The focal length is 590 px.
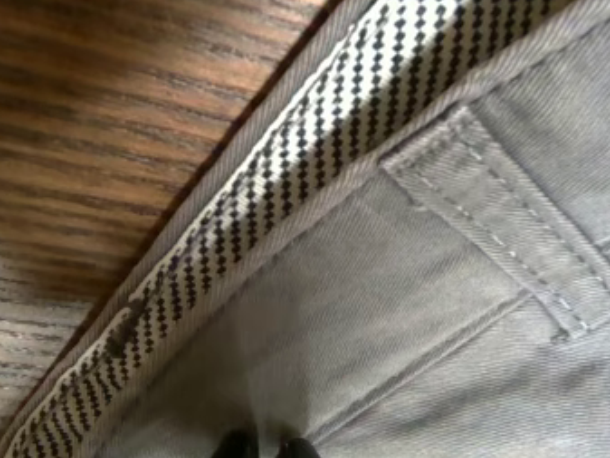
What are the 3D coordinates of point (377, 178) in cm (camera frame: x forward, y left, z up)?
(7.2, -0.9, 0.6)

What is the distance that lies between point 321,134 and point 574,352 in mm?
57

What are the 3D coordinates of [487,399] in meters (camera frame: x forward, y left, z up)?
(0.095, -0.029, -0.027)

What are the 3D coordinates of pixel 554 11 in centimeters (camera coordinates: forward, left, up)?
(6.6, -2.7, 2.4)

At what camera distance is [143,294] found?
0.077 metres

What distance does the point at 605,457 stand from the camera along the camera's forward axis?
0.360 feet

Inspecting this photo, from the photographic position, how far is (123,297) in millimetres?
78

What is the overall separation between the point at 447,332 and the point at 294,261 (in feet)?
0.088

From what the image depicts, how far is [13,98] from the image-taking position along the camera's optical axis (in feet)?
0.209

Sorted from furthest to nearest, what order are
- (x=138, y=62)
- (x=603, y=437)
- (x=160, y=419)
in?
1. (x=603, y=437)
2. (x=160, y=419)
3. (x=138, y=62)

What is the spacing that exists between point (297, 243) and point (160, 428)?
3.7cm

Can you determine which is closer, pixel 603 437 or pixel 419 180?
pixel 419 180

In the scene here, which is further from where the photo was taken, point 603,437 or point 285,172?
point 603,437

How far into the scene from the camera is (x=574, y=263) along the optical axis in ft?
0.275

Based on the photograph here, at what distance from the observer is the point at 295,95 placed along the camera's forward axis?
6.7cm

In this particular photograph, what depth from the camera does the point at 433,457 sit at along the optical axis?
0.325 feet

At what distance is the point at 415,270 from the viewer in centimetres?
8.0

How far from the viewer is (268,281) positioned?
7.7cm

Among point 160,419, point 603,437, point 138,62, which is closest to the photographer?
point 138,62

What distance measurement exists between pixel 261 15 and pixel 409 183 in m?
0.026

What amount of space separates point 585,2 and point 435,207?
0.090ft

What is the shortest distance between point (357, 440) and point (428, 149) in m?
0.050
